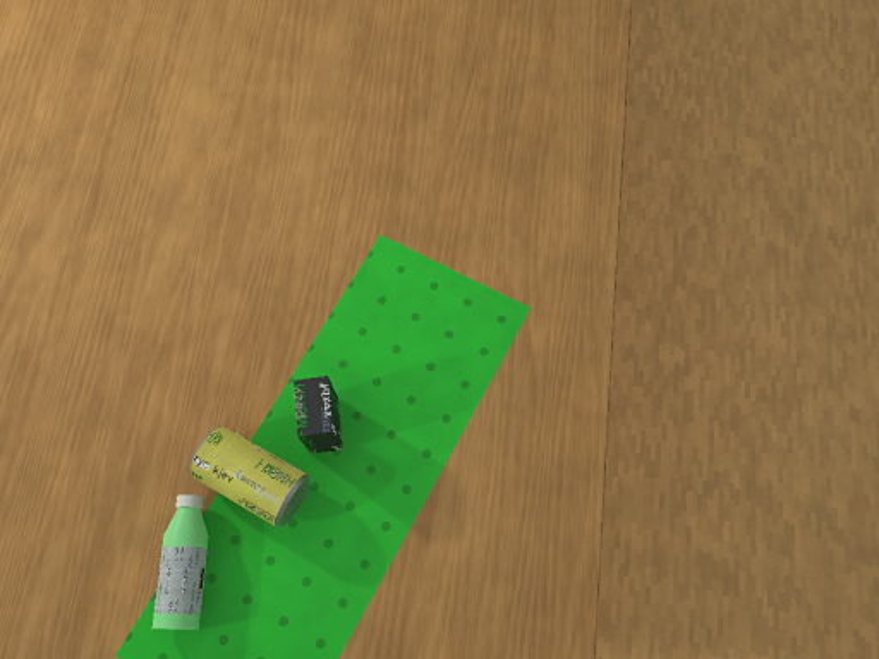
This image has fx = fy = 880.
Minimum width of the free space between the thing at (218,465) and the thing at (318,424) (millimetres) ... 25
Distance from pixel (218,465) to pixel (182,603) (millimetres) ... 148
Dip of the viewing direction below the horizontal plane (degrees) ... 69
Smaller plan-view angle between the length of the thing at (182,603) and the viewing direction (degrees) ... 4
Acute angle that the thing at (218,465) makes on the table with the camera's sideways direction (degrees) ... 30
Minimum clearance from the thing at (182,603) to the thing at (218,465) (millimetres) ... 13
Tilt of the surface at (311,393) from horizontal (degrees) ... 0
